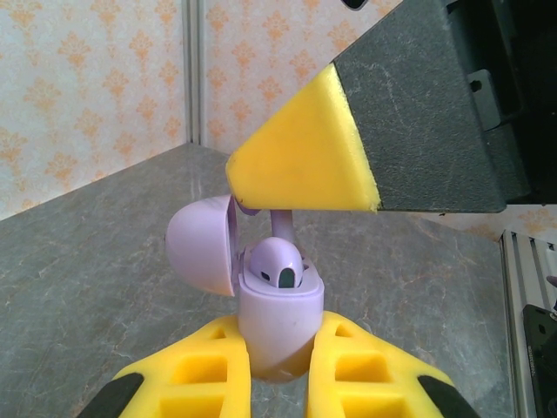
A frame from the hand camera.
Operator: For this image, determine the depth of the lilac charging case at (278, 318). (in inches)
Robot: ~2.8 in
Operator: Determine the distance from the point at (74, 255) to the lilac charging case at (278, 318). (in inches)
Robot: ~19.2 in
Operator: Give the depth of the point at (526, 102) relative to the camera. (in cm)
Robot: ~8.4 cm
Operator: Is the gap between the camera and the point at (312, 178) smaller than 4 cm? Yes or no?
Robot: No
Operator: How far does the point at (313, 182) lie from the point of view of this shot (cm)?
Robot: ~8.3 cm
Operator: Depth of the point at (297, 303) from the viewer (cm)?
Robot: ~7.1 cm
